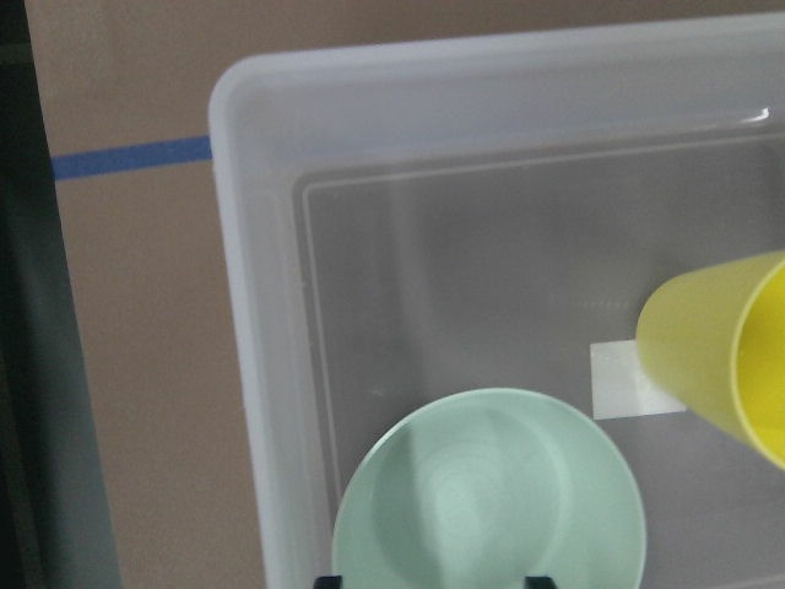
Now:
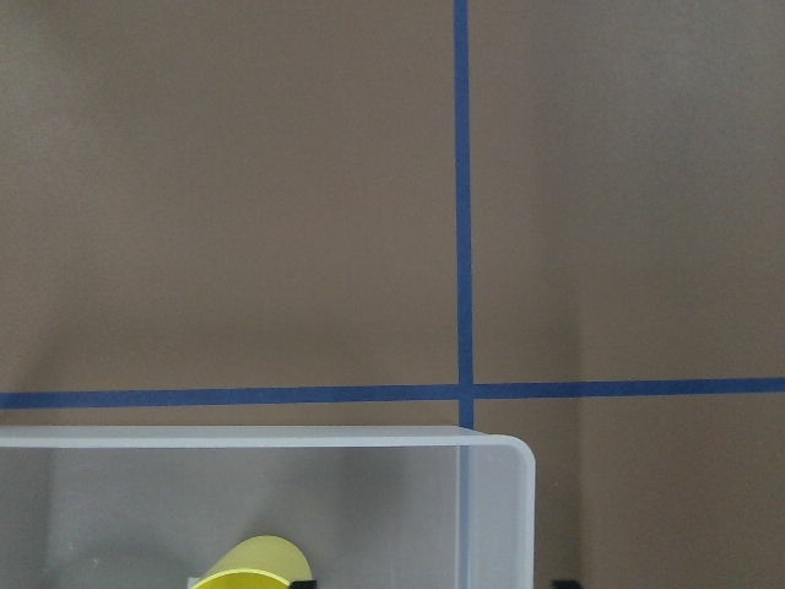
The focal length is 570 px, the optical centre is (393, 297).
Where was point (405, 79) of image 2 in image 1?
out of view
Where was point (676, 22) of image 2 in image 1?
out of view
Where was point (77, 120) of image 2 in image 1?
out of view
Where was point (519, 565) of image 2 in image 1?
out of view
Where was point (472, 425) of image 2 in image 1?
out of view
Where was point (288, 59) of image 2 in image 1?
out of view
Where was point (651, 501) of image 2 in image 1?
out of view
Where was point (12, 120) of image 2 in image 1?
out of view
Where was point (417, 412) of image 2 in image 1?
out of view
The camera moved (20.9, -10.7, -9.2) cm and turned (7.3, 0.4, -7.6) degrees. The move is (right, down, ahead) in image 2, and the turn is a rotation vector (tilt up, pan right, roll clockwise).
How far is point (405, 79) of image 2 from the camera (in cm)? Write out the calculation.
In image 1: out of view, so can't triangulate
Depth by eye ≈ 39.0 cm
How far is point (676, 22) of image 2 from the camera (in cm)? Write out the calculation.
In image 1: out of view, so can't triangulate
Depth by eye ≈ 41.0 cm
